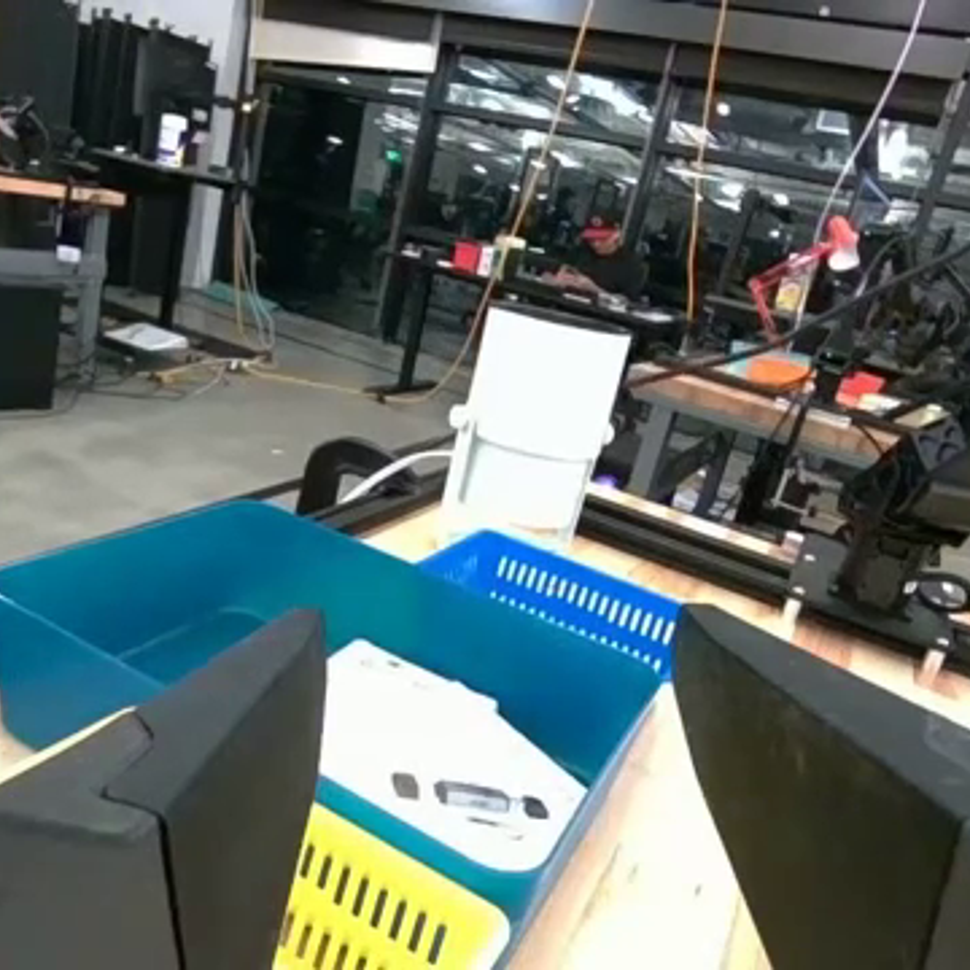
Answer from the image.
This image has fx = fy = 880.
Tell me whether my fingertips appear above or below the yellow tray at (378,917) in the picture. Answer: above
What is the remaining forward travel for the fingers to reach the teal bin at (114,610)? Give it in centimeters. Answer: about 28.7cm
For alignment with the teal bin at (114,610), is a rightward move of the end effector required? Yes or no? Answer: no
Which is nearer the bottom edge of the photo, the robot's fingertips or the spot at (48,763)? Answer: the spot at (48,763)
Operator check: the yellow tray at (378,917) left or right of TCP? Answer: left
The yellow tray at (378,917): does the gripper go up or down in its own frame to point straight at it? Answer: down
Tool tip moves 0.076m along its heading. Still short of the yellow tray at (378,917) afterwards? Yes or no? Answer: yes
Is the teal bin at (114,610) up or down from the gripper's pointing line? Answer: down
